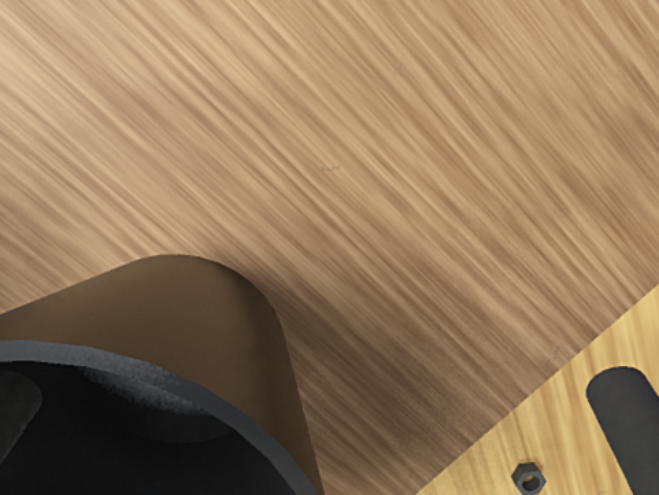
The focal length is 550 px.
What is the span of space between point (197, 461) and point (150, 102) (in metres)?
0.104

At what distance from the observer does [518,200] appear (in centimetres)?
16.1

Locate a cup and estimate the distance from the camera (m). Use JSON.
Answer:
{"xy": [140, 446], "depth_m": 0.171}

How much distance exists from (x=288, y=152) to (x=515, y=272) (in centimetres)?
7.7

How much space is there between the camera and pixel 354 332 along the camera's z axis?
171 mm

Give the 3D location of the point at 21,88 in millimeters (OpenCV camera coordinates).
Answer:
(-79, -41, 150)

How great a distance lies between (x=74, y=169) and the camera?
6.15 inches

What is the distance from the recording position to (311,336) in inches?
6.75

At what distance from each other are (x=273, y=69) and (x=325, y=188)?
35 millimetres

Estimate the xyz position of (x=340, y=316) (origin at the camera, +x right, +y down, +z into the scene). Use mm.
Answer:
(3, 21, 170)

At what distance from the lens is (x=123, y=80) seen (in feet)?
0.493

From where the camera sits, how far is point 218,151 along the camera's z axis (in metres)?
0.156

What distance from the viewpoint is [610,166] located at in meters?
0.159

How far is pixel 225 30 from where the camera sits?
5.80 inches

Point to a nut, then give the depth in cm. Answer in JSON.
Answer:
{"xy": [530, 484], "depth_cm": 18.8}
